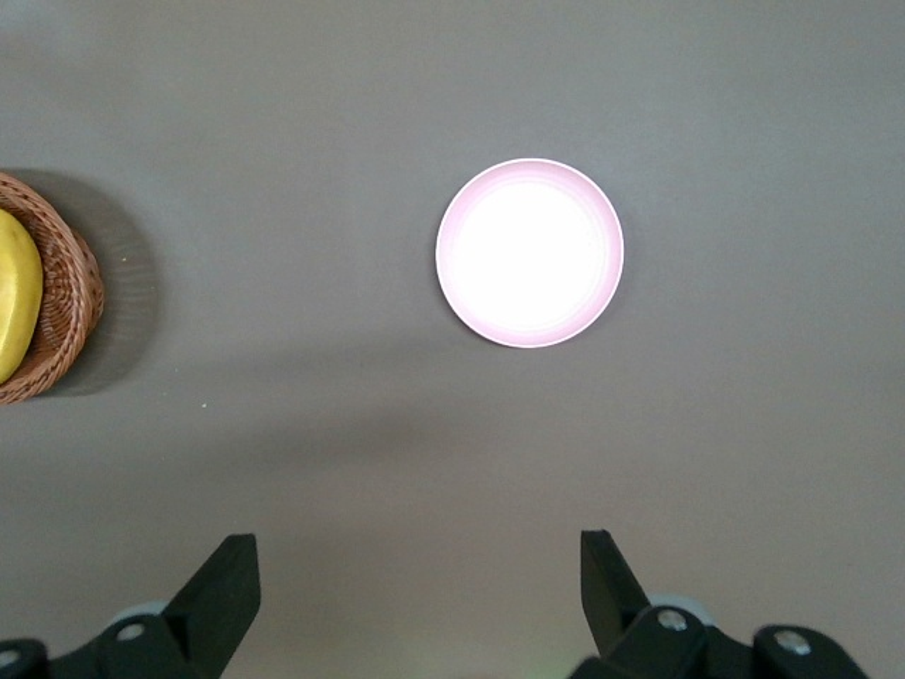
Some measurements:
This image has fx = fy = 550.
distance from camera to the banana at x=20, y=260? 0.555 m
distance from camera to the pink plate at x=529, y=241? 0.582 m
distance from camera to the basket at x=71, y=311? 0.588 m
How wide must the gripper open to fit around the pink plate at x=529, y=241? 0.194 m
